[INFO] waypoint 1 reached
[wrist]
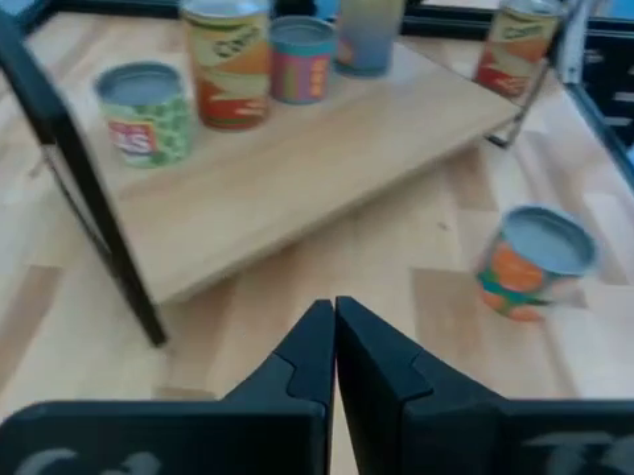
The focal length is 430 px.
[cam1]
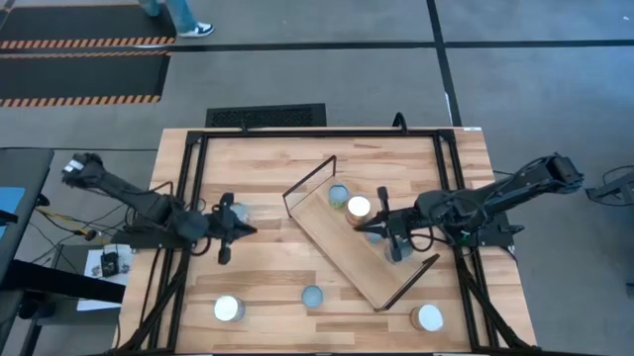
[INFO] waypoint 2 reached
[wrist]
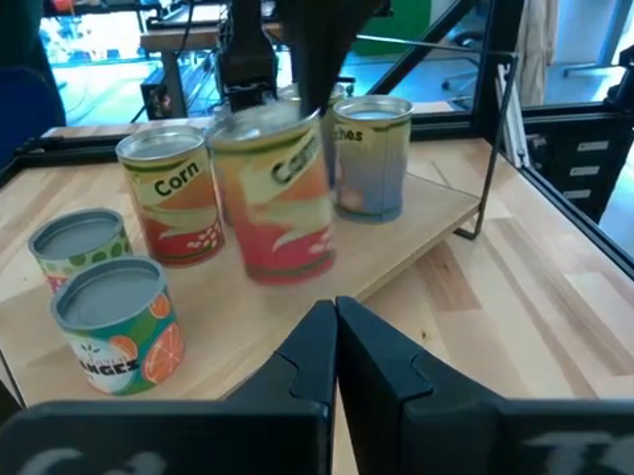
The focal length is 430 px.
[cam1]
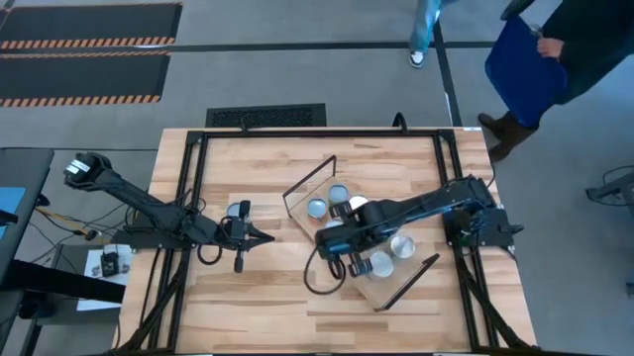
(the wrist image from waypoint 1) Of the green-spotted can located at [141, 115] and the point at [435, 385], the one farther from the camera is the green-spotted can located at [141, 115].
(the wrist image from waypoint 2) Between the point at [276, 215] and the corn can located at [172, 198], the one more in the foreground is the point at [276, 215].
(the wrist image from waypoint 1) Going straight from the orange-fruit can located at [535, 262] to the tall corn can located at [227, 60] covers 262 mm.
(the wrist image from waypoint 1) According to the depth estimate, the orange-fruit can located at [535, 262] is 287 mm from the camera.
